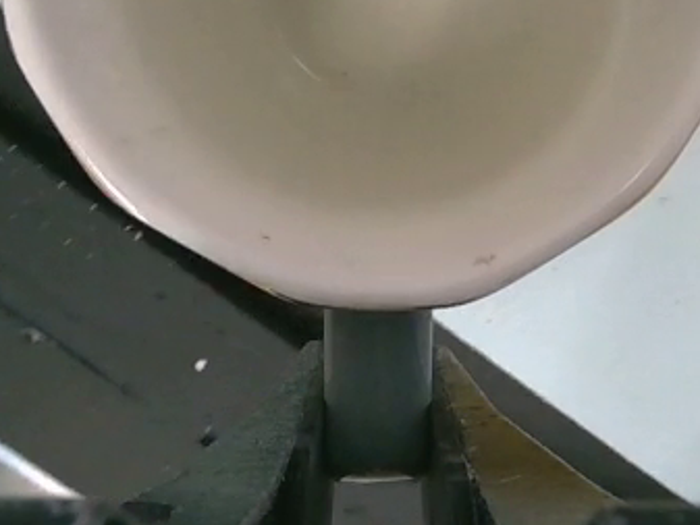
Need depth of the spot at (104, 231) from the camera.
31.2 cm
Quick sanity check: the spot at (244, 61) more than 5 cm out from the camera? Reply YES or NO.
YES
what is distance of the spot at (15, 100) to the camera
30.4 cm
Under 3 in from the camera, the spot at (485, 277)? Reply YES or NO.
NO
